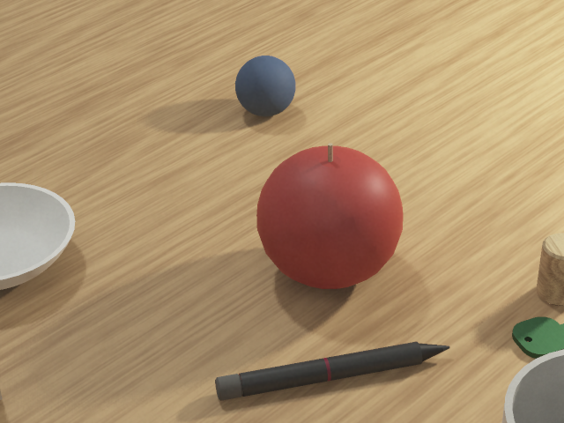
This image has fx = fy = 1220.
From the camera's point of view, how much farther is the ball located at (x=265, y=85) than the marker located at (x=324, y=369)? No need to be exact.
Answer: 183 millimetres
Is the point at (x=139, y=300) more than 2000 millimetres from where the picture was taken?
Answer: no
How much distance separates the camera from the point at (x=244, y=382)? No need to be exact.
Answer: 590 millimetres
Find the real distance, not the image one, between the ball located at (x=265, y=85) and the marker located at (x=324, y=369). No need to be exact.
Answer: 244 millimetres
